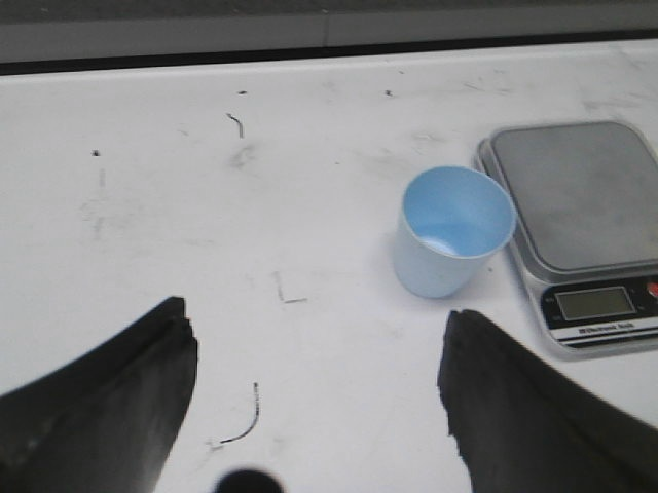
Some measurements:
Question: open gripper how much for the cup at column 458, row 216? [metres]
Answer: Just about 0.097 metres.

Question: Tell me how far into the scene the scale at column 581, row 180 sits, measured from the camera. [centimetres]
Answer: About 41.1 centimetres from the camera.

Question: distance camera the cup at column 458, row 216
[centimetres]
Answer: 39.1 centimetres from the camera.

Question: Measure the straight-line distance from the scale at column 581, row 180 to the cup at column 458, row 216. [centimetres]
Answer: Around 11.0 centimetres.

